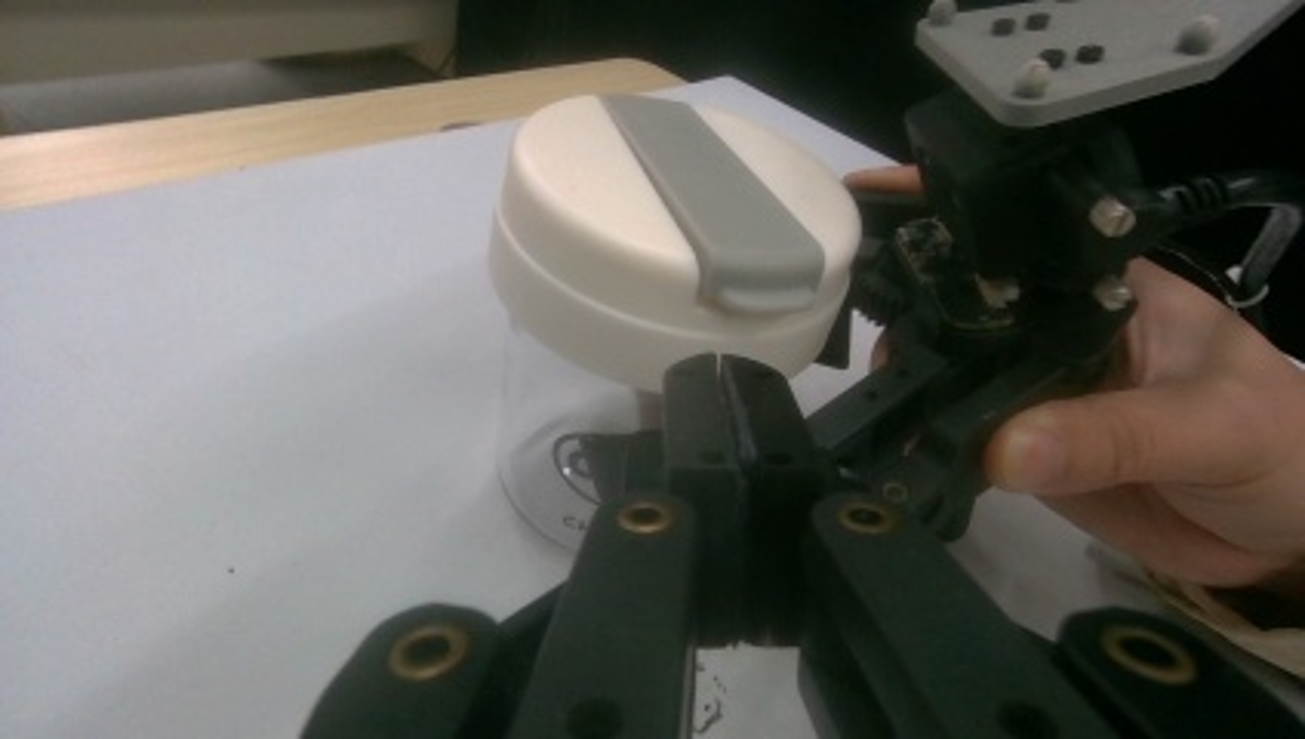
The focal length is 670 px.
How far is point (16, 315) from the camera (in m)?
0.220
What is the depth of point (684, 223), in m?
0.129
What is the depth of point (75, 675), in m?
0.151
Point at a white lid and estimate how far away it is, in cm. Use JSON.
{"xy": [614, 284], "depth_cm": 12.6}
